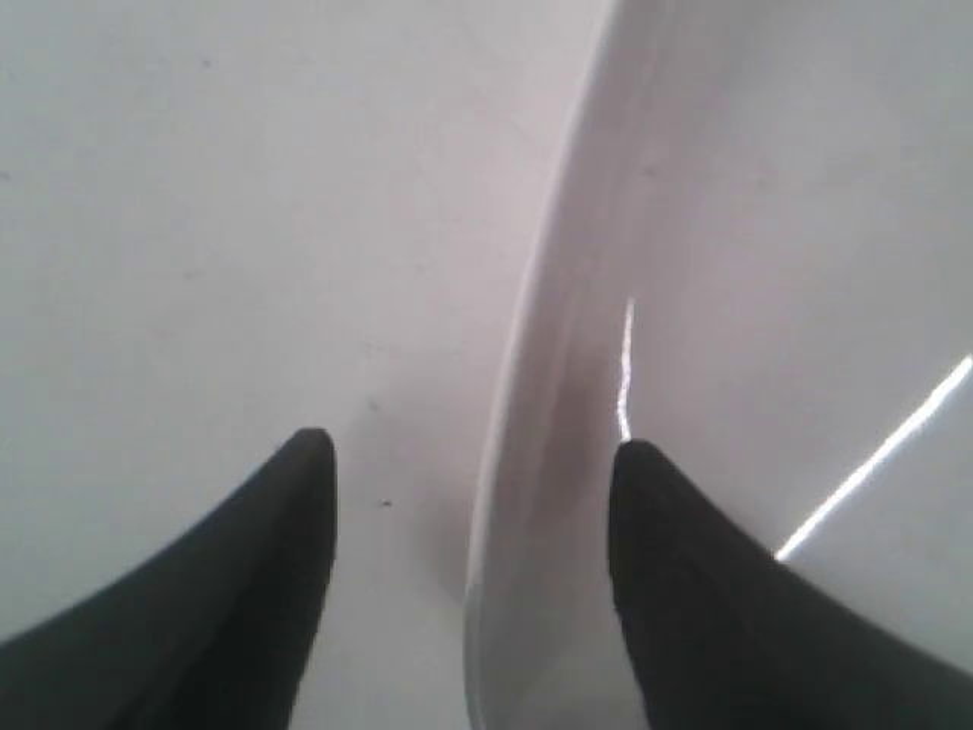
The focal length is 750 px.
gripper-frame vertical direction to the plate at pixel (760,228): up
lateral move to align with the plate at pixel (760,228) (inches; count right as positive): 2.1
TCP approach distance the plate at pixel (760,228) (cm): 4.0
